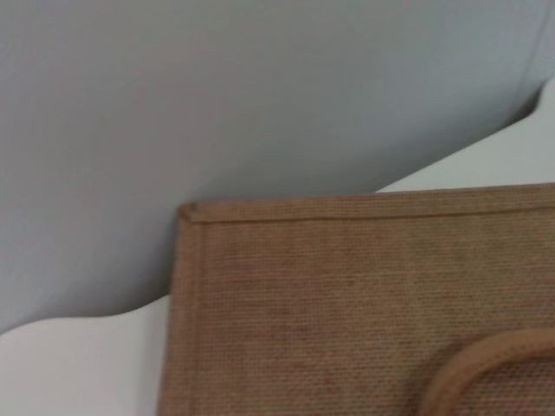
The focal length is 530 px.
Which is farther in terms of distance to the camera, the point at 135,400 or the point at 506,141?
the point at 506,141

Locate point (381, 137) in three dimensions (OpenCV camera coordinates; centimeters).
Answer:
(6.4, -4.2, 30.6)

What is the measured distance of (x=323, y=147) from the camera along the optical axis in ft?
0.949

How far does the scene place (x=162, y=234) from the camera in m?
0.278

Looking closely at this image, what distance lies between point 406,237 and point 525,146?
0.340ft

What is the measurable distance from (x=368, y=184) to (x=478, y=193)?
0.070 meters

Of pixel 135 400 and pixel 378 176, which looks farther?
pixel 378 176

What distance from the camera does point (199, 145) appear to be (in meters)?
0.252

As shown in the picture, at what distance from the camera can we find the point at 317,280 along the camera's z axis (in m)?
0.252

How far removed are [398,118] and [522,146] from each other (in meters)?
0.074

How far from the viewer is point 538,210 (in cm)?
27.3

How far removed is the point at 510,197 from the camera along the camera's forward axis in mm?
274

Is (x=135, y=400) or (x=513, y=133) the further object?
(x=513, y=133)

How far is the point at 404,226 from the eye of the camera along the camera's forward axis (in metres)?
0.268

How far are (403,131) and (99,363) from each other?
0.207 metres

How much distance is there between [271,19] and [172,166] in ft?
0.267

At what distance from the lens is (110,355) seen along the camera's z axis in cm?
24.8

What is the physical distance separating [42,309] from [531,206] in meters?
0.255

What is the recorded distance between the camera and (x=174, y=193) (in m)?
0.264

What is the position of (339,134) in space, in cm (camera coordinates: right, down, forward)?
(3.7, -4.2, 29.0)

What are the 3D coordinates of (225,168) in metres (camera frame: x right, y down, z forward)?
(-0.024, -0.021, 0.267)
